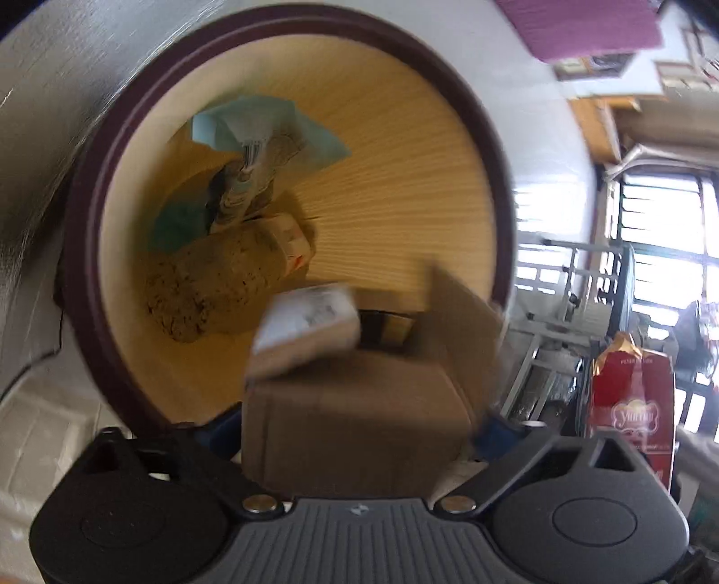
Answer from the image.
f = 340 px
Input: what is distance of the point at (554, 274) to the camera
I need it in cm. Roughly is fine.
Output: Estimated at 148cm.
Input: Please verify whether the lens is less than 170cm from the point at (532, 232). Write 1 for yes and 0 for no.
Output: 1
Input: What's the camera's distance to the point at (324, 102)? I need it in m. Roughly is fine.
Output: Around 0.18m.
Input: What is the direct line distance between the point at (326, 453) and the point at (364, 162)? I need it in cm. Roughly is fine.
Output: approx 22cm
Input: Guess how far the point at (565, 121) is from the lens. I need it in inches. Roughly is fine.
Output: It's 54in away.
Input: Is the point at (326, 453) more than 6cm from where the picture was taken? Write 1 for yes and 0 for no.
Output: 1
